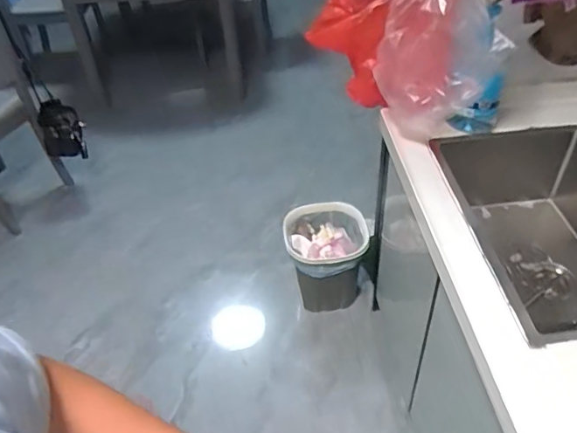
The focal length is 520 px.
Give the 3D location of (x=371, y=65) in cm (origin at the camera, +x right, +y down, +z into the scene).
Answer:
(19.1, -34.2, 119.5)

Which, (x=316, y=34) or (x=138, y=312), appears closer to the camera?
(x=316, y=34)

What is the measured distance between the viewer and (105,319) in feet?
6.72

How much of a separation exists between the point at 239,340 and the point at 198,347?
209 mm

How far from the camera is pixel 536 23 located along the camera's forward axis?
1062mm

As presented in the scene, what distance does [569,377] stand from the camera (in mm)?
719

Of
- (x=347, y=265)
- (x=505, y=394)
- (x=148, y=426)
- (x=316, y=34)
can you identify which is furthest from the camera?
(x=347, y=265)

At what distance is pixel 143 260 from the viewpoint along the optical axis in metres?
2.25

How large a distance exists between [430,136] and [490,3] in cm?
29.8

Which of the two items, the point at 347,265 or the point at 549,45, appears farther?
the point at 347,265

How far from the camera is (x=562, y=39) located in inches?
44.71

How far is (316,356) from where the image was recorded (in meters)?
1.79

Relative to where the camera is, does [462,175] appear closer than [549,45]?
No

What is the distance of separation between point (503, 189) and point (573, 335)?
60.4 cm

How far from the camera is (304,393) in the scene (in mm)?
1574

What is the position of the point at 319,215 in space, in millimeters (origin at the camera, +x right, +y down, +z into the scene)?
(109, -2, 1768)

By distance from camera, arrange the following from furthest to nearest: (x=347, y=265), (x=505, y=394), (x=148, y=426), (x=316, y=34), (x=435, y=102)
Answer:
(x=347, y=265) > (x=316, y=34) > (x=435, y=102) > (x=505, y=394) > (x=148, y=426)

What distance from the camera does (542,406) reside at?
717mm

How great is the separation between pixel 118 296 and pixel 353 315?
0.97 m

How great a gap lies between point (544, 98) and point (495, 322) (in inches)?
29.21

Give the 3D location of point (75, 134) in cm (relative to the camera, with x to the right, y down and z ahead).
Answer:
(-100.7, -38.6, 257.4)

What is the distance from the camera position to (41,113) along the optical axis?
8.715ft

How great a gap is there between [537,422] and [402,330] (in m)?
1.01
